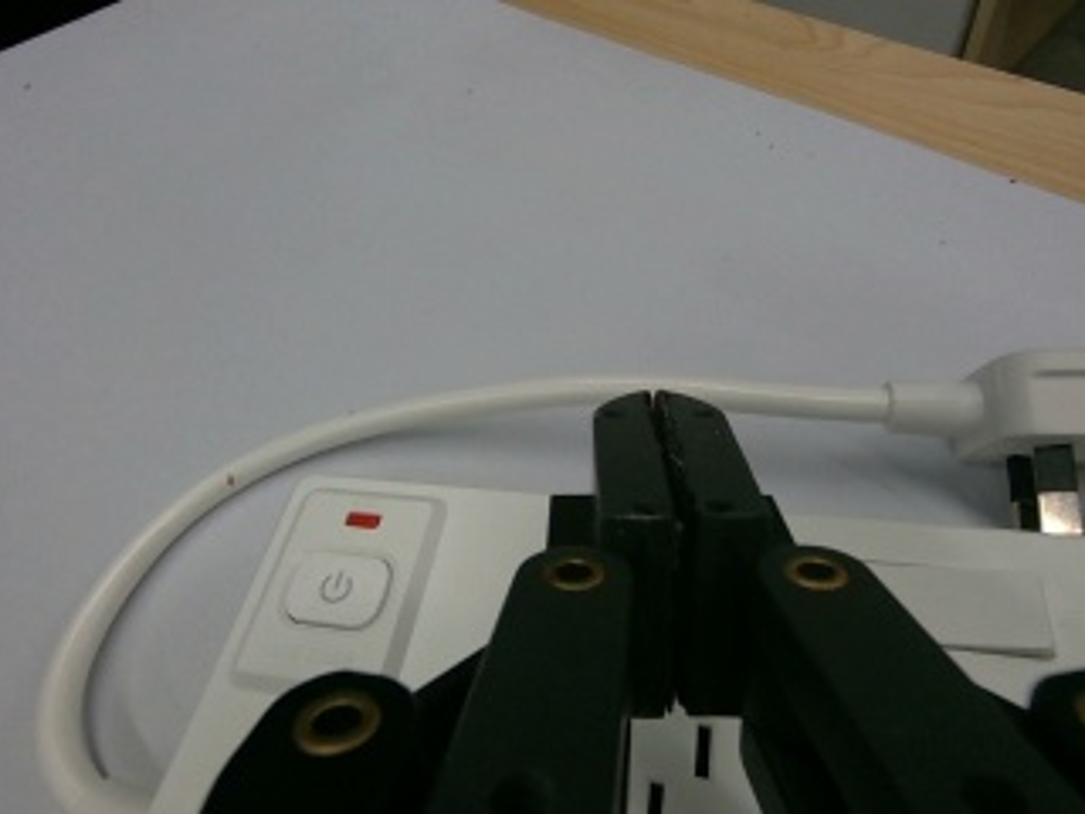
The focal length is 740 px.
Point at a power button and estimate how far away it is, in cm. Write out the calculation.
Location: (337, 591)
Edge pixels: (333, 627), (342, 553)
Apparent span = sqrt((342 - 333)^2 + (627 - 553)^2) = 75 px
Actual span: about 1.3 cm
Distance from the camera = focal length * actual span / apparent span = 740 * 1.3 / 75 = 12.8 cm
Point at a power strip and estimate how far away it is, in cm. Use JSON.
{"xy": [391, 557], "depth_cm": 13.3}
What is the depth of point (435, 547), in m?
0.13
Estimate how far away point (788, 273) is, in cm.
20.6
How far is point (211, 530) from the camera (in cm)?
17.0
